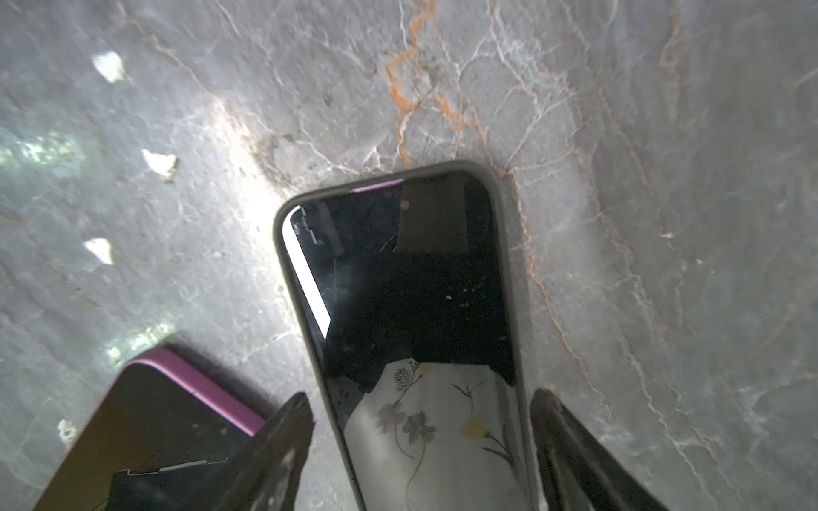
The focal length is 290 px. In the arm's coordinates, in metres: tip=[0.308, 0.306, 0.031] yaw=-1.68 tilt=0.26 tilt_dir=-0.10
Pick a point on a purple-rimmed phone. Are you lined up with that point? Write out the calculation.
Purple-rimmed phone: pixel (154, 425)
Spot straight below the gripper: (416, 373)
Error right in the picture ≈ -0.102 m
Error up in the picture ≈ -0.018 m
Picture right, in the arm's axes = (cos(yaw), sin(yaw)) = (cos(-1.68), sin(-1.68)) = (-0.109, -0.994)
Picture up, in the arm's axes = (-sin(yaw), cos(yaw)) = (0.994, -0.109)
Move = error right × picture right + error up × picture up = -0.102 × (-0.109, -0.994) + (-0.018) × (0.994, -0.109) = (-0.007, 0.103) m
New position = tip + move = (0.308, 0.306) + (-0.007, 0.103) = (0.301, 0.409) m
Length of the move = √((-0.007)² + 0.103²) = 0.103 m
Lined up (within 0.02 m)? 0.103 ≥ 0.02, so no
